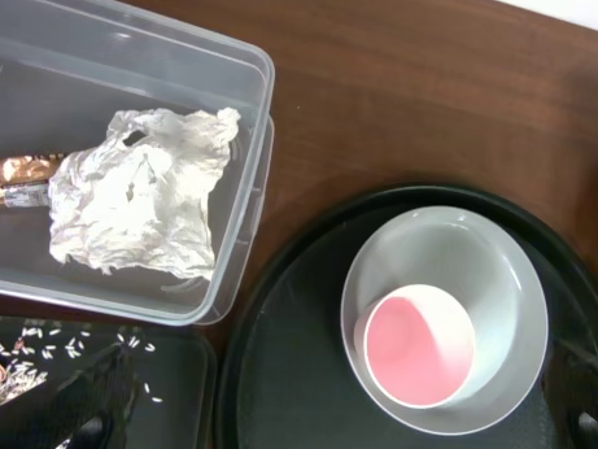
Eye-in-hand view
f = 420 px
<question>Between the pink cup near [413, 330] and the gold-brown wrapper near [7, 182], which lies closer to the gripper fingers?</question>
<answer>the pink cup</answer>
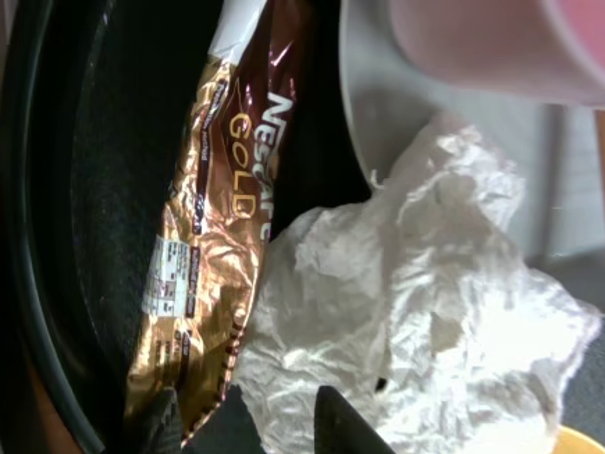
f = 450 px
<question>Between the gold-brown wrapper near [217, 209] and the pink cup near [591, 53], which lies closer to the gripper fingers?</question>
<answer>the gold-brown wrapper</answer>
